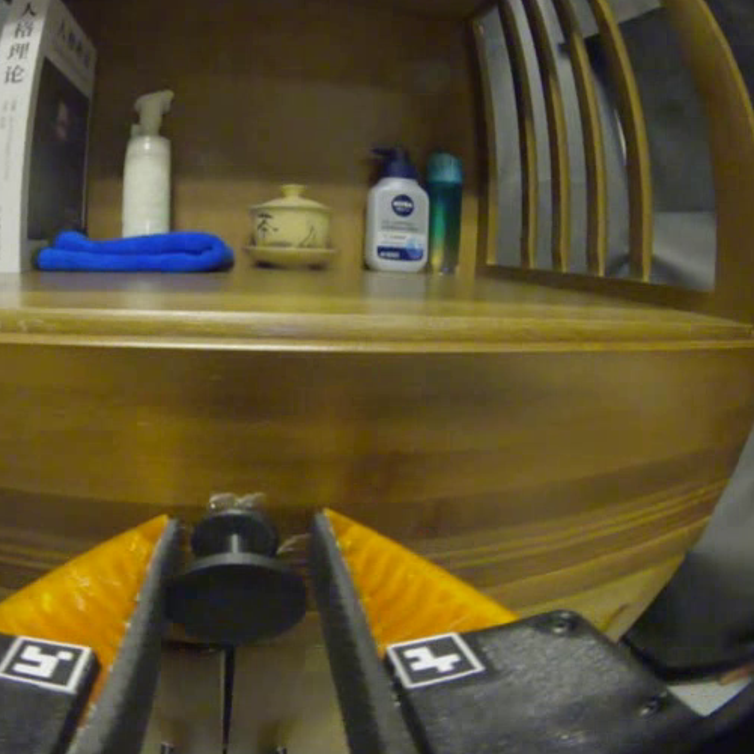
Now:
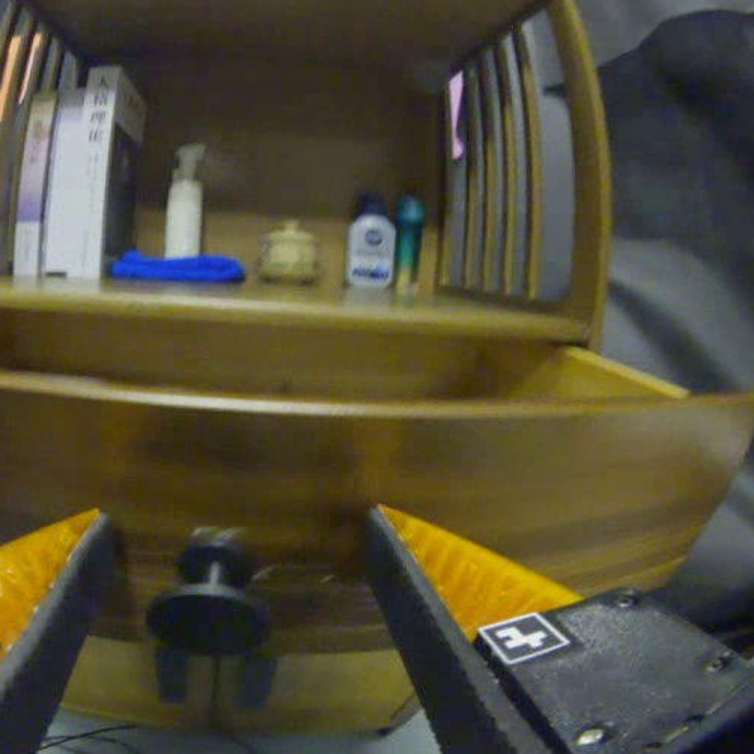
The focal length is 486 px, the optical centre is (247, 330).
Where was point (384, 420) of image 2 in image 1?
moved
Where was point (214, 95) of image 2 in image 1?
[183, 35]
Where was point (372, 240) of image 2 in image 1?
[400, 208]
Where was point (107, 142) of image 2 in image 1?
[30, 84]
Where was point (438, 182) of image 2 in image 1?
[477, 137]
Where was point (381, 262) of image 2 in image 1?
[413, 238]
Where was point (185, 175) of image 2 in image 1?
[147, 130]
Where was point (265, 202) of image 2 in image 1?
[255, 165]
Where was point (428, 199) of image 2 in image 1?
[465, 157]
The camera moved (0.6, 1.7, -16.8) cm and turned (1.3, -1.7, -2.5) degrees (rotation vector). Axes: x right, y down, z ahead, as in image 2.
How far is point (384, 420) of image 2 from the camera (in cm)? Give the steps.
Match in image 1: it moved, so can't triangulate
Depth ≈ 13.7 cm
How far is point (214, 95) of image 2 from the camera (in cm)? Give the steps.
Match in image 1: (183, 35)
Lens distortion: too large to triangulate
Depth ≈ 61.2 cm
